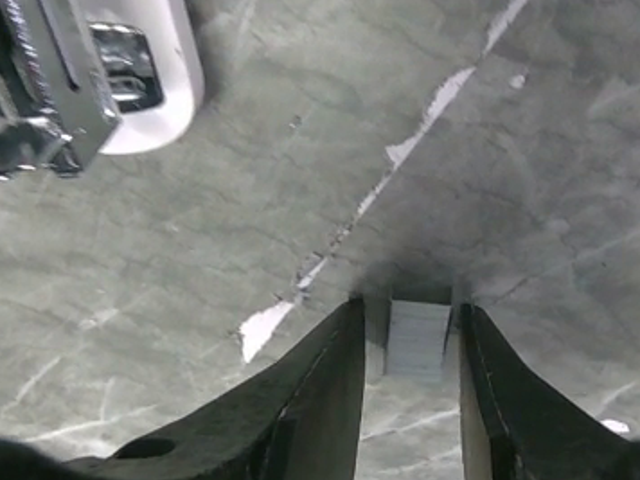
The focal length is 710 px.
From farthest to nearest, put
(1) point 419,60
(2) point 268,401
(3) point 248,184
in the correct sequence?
(3) point 248,184 > (1) point 419,60 > (2) point 268,401

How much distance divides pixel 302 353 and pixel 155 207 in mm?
46

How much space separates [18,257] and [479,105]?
0.099 m

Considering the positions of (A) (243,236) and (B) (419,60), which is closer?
(B) (419,60)

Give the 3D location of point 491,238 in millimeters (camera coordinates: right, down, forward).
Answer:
(33, 0, 134)

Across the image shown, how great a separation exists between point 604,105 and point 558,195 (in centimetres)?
2.0

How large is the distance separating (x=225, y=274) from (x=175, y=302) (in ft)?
0.049

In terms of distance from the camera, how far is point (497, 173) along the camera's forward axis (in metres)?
0.125

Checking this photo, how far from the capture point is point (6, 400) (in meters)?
0.187

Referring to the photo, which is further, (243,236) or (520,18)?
(243,236)

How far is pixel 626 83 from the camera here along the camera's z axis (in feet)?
0.360

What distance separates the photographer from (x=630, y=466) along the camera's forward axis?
32 mm

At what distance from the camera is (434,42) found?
0.111m

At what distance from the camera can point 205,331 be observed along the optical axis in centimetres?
16.2

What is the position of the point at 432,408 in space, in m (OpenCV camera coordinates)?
(0.027, 0.041, 0.169)

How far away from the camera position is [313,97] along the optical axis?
0.397 ft

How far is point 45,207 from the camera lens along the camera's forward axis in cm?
14.5

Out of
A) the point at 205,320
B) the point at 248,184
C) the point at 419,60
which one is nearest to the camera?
the point at 419,60

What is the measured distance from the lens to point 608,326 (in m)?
0.144

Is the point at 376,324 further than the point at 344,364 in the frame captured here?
Yes

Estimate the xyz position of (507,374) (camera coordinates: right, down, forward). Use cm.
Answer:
(2.7, 1.9, 9.9)

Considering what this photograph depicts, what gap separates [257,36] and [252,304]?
60 millimetres

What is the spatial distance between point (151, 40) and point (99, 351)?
0.087 m
